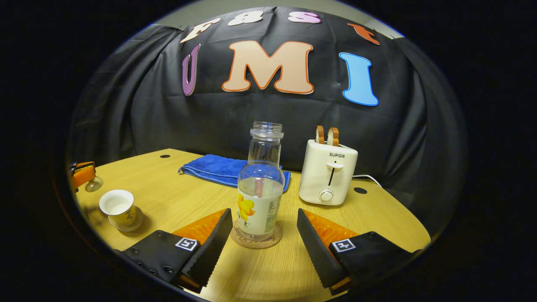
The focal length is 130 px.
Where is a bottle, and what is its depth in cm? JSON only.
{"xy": [261, 178], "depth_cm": 12.7}
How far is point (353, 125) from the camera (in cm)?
37.0
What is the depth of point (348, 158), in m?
0.22
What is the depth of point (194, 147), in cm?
54.4
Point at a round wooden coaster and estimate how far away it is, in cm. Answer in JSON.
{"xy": [252, 244], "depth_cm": 14.1}
